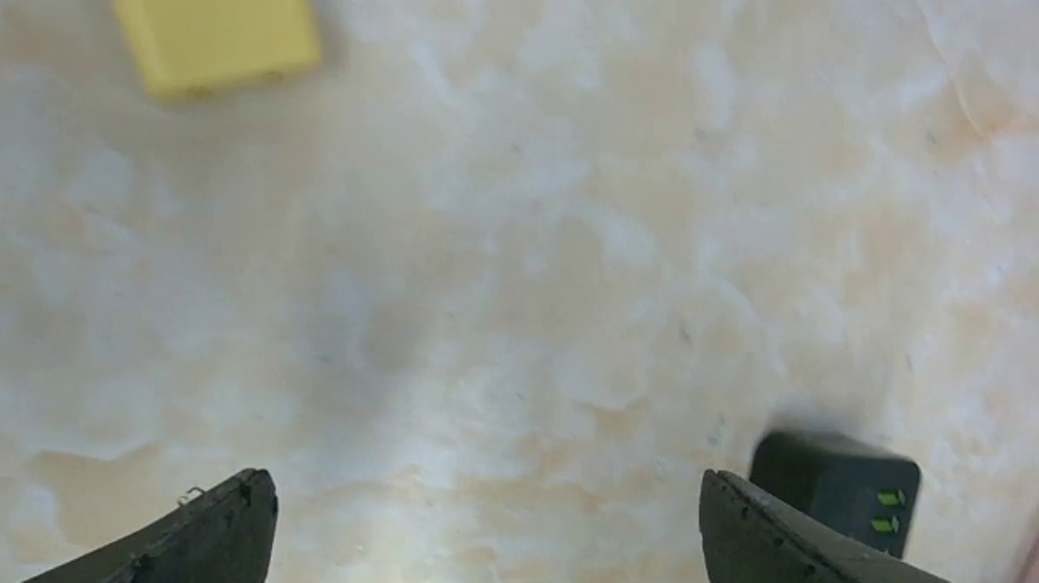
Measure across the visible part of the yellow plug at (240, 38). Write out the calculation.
True span: about 3.9 cm
Opposite edges: (129, 38), (316, 38)
Apparent span = 316 - 129 = 187 px
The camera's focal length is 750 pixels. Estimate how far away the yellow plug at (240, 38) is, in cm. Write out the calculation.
Distance from the camera = focal length * true span / apparent span = 750 * 3.9 / 187 = 15.6 cm
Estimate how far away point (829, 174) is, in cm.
25.6
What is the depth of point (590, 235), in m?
0.228
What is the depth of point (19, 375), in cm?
18.0
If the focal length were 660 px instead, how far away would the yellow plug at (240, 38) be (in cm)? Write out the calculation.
Distance from the camera = focal length * true span / apparent span = 660 * 3.9 / 187 = 13.8 cm
